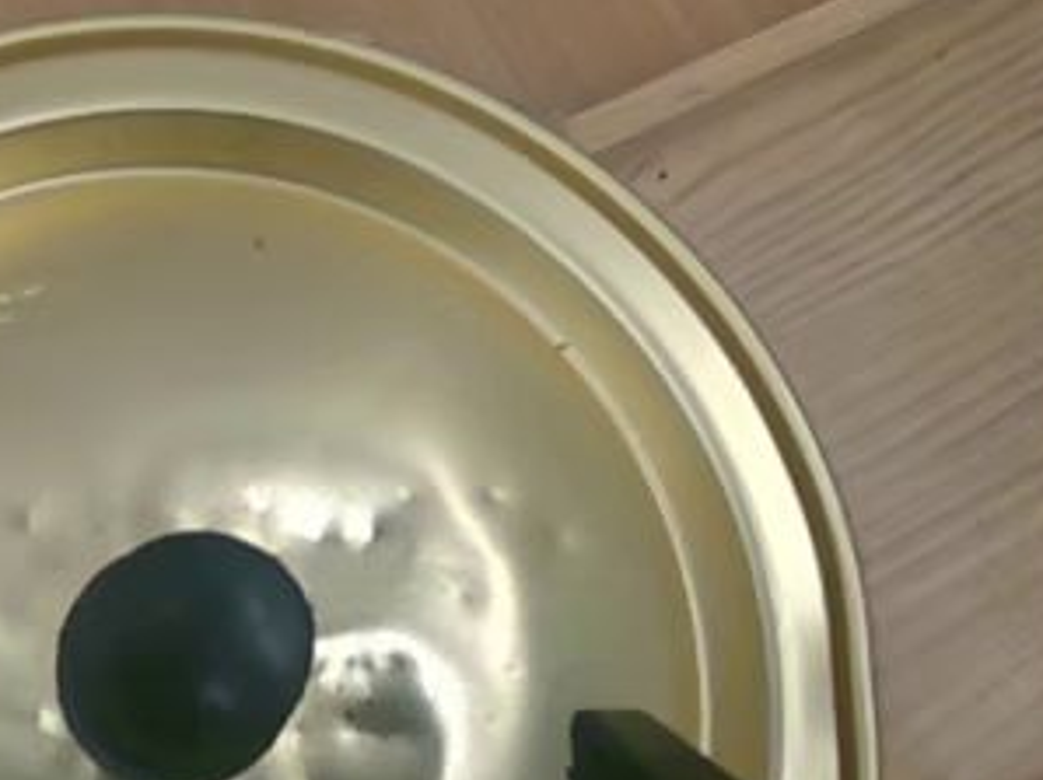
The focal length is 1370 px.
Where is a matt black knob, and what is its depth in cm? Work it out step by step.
Location: (187, 655)
Edge pixels: (57, 662), (313, 662)
Apparent span = 313 - 57 = 256 px
Actual span ~ 2.7 cm
Depth = focal length * actual span / apparent span = 1370 * 2.7 / 256 = 14.4 cm
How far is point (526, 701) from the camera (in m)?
0.167
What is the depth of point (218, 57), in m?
0.182
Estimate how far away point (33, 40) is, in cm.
17.6
